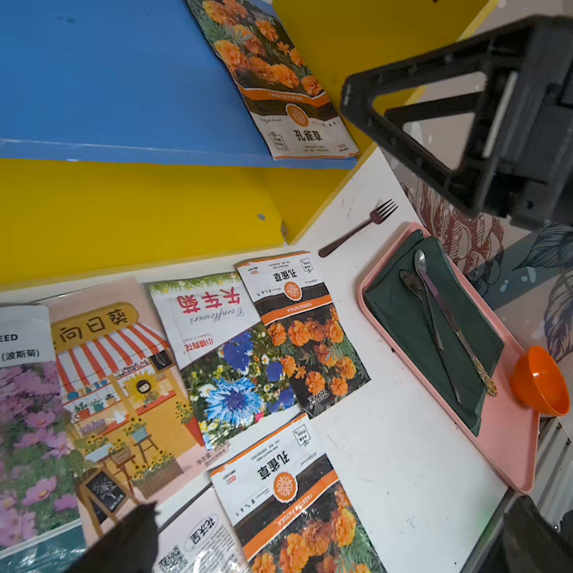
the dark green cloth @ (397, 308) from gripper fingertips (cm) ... 44.5
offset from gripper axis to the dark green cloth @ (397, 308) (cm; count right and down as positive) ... 9.6, 14.4
